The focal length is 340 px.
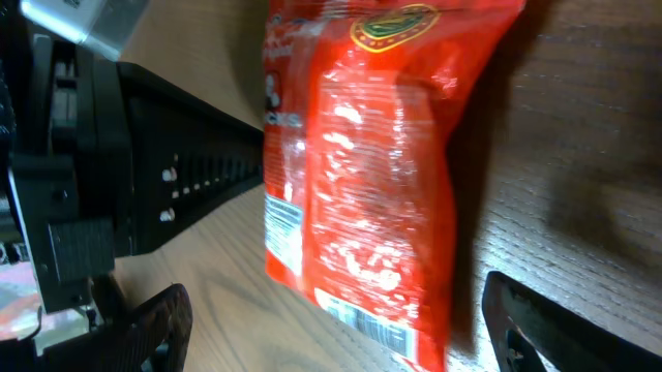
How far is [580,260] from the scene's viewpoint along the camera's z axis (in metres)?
0.104

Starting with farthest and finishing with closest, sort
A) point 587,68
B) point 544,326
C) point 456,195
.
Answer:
point 456,195, point 587,68, point 544,326

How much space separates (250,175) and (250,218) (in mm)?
66

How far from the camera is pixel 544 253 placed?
110mm

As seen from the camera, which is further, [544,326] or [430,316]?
[430,316]

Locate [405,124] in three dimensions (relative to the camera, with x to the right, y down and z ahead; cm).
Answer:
(2.4, -1.8, 10.3)

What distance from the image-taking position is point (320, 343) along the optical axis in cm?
18.9

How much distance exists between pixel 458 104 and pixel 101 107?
11.7 centimetres

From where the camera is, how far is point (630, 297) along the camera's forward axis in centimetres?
9.7

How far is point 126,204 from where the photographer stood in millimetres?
111

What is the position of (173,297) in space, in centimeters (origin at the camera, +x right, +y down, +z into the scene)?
(-4.0, 2.9, 8.7)

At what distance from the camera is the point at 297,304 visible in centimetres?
19.9

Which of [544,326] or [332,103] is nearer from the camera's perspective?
[544,326]

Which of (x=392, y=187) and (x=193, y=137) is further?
(x=193, y=137)

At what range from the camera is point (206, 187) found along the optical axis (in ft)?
0.497

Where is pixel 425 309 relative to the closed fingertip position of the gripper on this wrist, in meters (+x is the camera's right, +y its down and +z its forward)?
(0.033, 0.007, 0.017)

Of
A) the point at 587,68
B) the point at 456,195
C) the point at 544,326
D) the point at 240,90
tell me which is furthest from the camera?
the point at 240,90

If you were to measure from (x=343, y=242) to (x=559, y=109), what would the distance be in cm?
8.3

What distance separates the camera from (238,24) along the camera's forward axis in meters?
0.212

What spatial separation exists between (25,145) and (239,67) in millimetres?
140

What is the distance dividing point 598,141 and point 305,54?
0.325 ft

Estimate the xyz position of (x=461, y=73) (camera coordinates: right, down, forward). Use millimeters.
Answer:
(40, -33, 99)

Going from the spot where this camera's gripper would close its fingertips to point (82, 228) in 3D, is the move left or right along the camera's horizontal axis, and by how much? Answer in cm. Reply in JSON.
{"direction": "left", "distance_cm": 7.2}

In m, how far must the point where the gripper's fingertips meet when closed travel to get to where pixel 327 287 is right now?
0.041

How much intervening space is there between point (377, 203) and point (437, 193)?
20 millimetres

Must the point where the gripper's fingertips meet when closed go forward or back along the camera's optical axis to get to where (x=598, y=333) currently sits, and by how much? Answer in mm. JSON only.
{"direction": "back", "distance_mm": 34}

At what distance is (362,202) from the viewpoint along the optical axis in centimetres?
11.7
